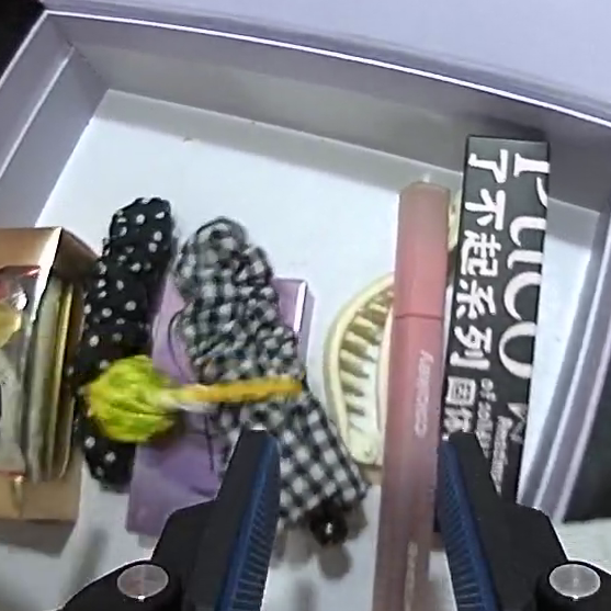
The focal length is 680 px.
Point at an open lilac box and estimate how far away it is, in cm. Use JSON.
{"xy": [603, 293], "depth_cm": 17.9}
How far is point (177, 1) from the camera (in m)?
0.21
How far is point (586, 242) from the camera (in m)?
0.23
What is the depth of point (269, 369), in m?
0.19
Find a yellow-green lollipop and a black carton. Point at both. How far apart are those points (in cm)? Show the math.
Yellow-green lollipop: at (132, 397), depth ~ 18.6 cm
Black carton: at (499, 293), depth ~ 18.9 cm
Difference in the image plane ~ 11.0 cm
Depth difference = 18.9 - 18.6 = 0.3 cm
Total distance = sqrt(difference in the image plane**2 + depth difference**2) = sqrt(11.0**2 + 0.3**2) = 11.0 cm
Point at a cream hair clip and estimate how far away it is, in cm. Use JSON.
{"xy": [362, 348], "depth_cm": 20.5}
